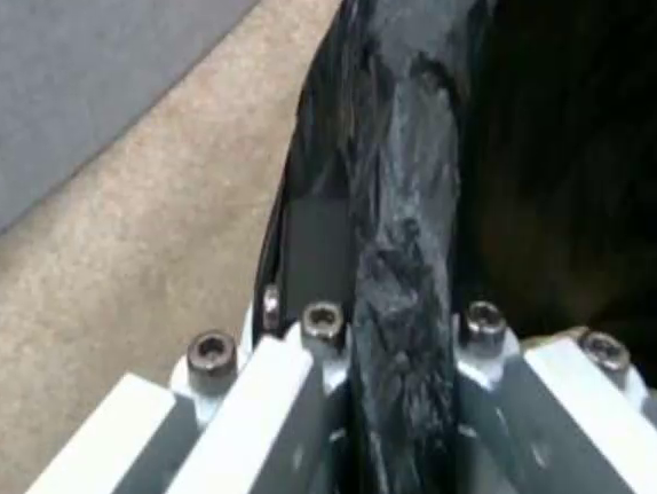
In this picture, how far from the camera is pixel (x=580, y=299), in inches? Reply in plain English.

Pixel (x=580, y=299) lies at roughly 9.9 inches from the camera.

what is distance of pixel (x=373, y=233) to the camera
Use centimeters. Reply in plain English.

From the viewpoint of this photo, pixel (x=373, y=233) is 9.2 centimeters away.

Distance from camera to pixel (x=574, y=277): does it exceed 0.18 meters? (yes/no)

yes

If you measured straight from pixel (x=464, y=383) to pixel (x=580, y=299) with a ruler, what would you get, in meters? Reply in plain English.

The distance of pixel (x=464, y=383) from pixel (x=580, y=299) is about 0.182 meters.

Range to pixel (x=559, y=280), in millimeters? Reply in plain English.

Along the camera's viewing axis, pixel (x=559, y=280) is 246 millimeters out.

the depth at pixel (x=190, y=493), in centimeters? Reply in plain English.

From where the picture was taken, pixel (x=190, y=493) is about 6.6 centimeters away.

